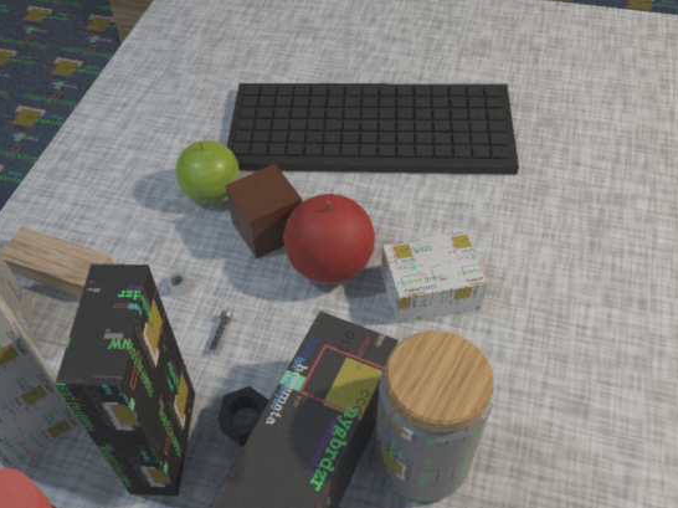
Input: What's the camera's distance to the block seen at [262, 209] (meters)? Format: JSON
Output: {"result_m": 0.647}
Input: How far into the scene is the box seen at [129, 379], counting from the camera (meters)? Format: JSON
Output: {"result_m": 0.415}
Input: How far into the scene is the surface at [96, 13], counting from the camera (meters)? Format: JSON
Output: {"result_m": 2.398}
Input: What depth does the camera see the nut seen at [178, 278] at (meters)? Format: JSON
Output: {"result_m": 0.659}
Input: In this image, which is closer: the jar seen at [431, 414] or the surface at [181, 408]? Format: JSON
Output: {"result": "jar seen at [431, 414]"}
